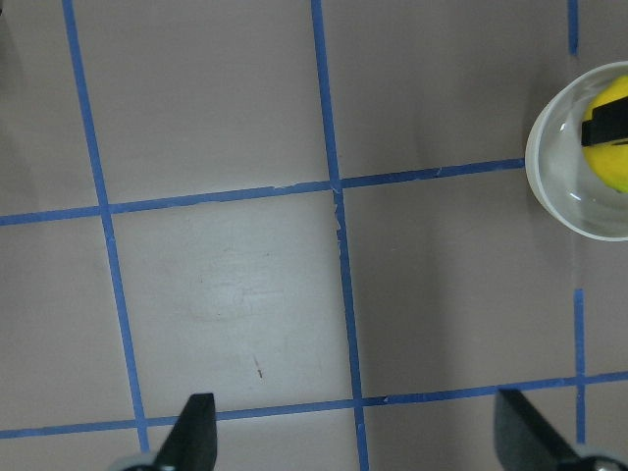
Prompt: What would it take, sideways and vertically, for the arm to point at the lemon, in inches? Roughly is fine.
Response: Correction is 9 in right and 4 in up.

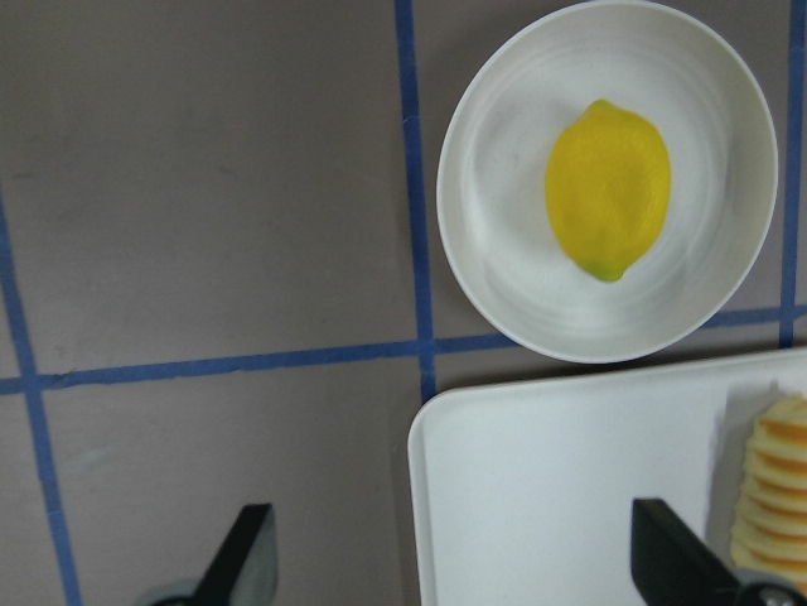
Prompt: What would it take, sideways and vertically, for the arm to point at the lemon at (607,186), in inches? Roughly is fine.
Response: Correction is 4 in right and 4 in up.

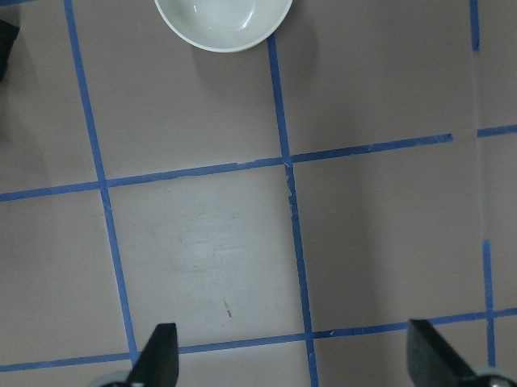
Prompt: What would it take, sideways and vertically, for the arm to point at the bowl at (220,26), in inches? Roughly is fine.
Response: Correction is 2 in left and 9 in up.

